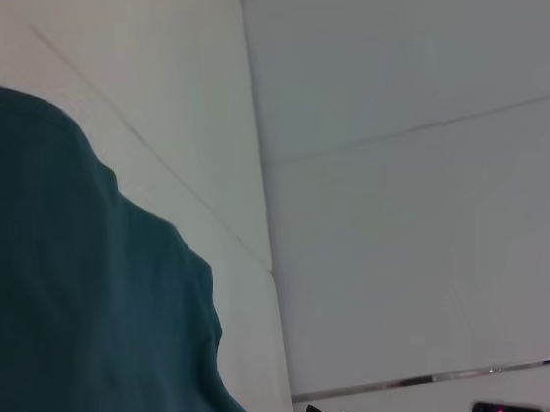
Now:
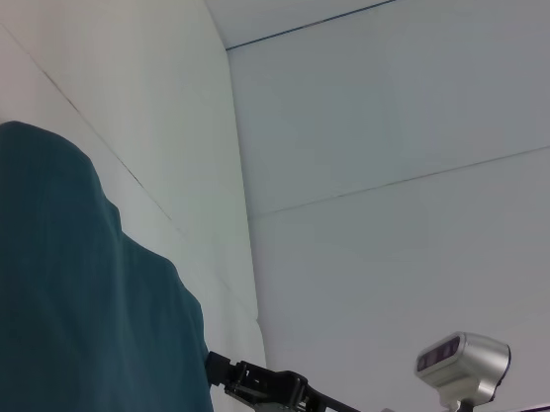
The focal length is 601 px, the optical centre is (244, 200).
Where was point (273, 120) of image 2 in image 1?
[287, 66]
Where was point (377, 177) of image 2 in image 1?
[394, 125]
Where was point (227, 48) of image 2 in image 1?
out of view
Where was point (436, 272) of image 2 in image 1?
[453, 222]
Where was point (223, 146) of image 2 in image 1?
[234, 96]
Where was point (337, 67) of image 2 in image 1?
[355, 8]
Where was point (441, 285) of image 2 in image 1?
[458, 235]
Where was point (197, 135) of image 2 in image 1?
[206, 86]
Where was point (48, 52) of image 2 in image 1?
[39, 7]
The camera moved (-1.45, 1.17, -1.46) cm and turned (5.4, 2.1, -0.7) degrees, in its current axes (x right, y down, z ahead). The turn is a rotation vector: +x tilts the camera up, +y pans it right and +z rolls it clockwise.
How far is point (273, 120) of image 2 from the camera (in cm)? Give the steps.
In image 1: (287, 66)
Lens distortion: small
Corrected for the turn = (287, 66) rotated by (-5.4, -2.1, 0.7) degrees = (266, 125)
Disparity in x = 266 - 273 = -7 px, too small to triangulate
Estimated depth ≈ 112.4 cm
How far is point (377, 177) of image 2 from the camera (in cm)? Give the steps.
In image 1: (394, 125)
Lens distortion: small
Corrected for the turn = (394, 125) rotated by (-5.4, -2.1, 0.7) degrees = (370, 184)
Disparity in x = 370 - 377 = -7 px, too small to triangulate
Estimated depth ≈ 100.2 cm
